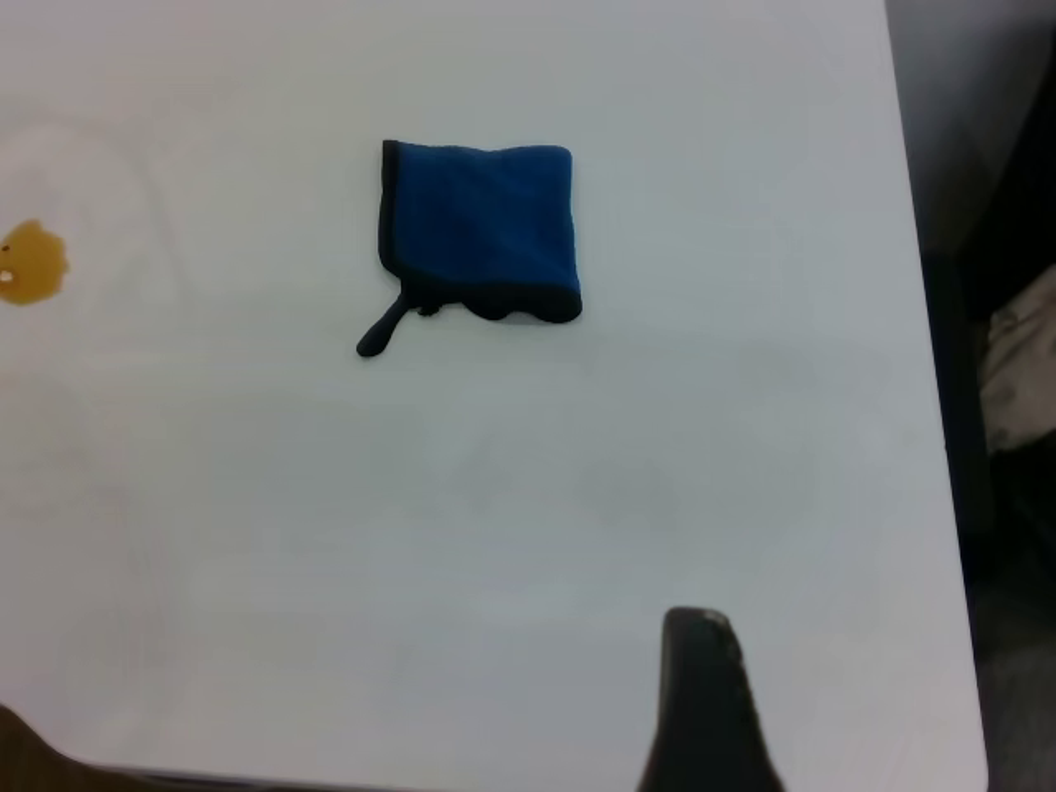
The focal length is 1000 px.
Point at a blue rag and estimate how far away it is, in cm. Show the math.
Pixel: (482, 228)
Endpoints: (378, 249), (574, 255)
Span in the image = sqrt((574 - 378)**2 + (255 - 249)**2) = 196 px
True span ~ 11.2 cm
Depth = focal length * true span / span in the image = 1000 * 11.2 / 196 = 57.1 cm
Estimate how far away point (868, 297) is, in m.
0.574
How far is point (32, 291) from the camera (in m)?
0.554
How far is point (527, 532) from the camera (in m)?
0.504
